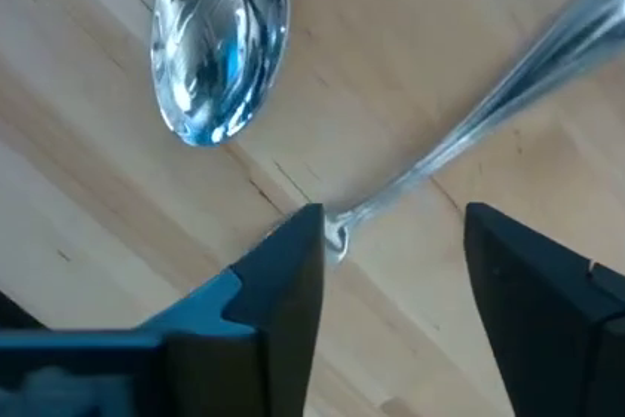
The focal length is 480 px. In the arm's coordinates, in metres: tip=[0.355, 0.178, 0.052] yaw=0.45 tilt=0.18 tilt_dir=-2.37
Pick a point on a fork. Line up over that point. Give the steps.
Fork: pixel (481, 120)
Going straight down, the gripper lands at: (423, 128)
Offset right in the image ≈ 0.020 m
Offset up in the image ≈ 0.004 m
Image right, in the arm's axes = (cos(yaw), sin(yaw)) = (cos(0.45), sin(0.45)) = (0.900, 0.435)
Image up, in the arm's axes = (-sin(yaw), cos(yaw)) = (-0.435, 0.900)
Move = offset right × image right + offset up × image up = 0.020 × (0.900, 0.435) + 0.004 × (-0.435, 0.900) = (0.016, 0.012) m
Target = tip + move = (0.355, 0.178) + (0.016, 0.012) = (0.371, 0.190) m
Length of the move = √(0.016² + 0.012²) = 0.02000 m
Lined up before moving (within 0.02 m)? 0.02000 ≥ 0.02, so no
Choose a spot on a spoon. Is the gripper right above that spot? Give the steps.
Spoon: pixel (217, 31)
Going straight down, the gripper lands at: (423, 128)
Offset right in the image ≈ -0.061 m
Offset up in the image ≈ 0.035 m
Image right, in the arm's axes = (cos(yaw), sin(yaw)) = (cos(0.45), sin(0.45)) = (0.900, 0.435)
Image up, in the arm's axes = (-sin(yaw), cos(yaw)) = (-0.435, 0.900)
Move = offset right × image right + offset up × image up = -0.061 × (0.900, 0.435) + 0.035 × (-0.435, 0.900) = (-0.070, 0.005) m
Target = tip + move = (0.355, 0.178) + (-0.070, 0.005) = (0.285, 0.183) m
Length of the move = √((-0.070)² + 0.005²) = 0.070 m
Lined up (within 0.02 m)? 0.070 ≥ 0.02, so no
